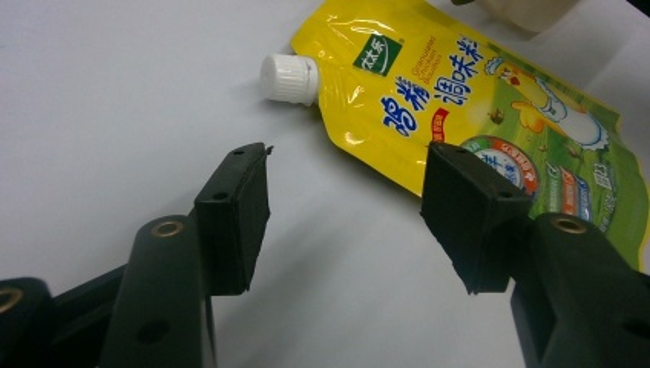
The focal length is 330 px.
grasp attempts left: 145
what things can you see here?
there's a yellow and green seasoning pouch with a white cap, black gripper fingers, a white surface and part of a pale object at the top right.

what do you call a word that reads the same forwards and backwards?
it's called a palindrome.

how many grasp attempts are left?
there are 145 grasp attempts left.

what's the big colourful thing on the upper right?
a seasoning pouch

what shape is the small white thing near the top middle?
it's a short cylinder with ridged sides.

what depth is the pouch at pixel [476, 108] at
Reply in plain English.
Measured from the camera, the pouch at pixel [476, 108] is 0.182 m away.

